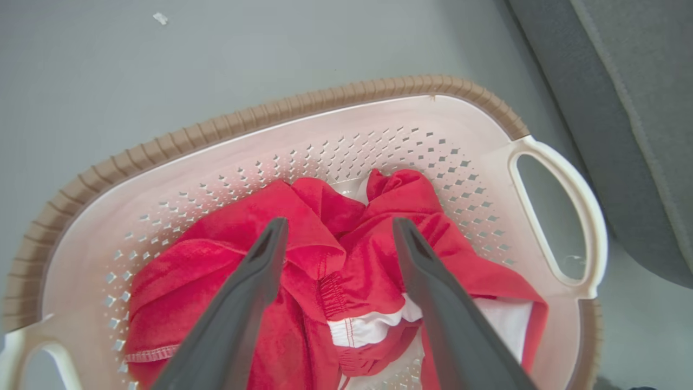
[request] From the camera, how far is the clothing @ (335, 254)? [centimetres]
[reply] Approximately 17.3 cm.
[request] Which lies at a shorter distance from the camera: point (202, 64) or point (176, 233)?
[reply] Point (176, 233).
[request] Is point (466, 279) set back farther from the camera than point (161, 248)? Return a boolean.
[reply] False
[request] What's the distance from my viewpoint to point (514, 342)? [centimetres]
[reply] Approximately 13.8 cm.
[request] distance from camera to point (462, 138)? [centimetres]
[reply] Approximately 19.7 cm.
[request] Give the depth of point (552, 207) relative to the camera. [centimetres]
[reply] Approximately 37.4 cm.
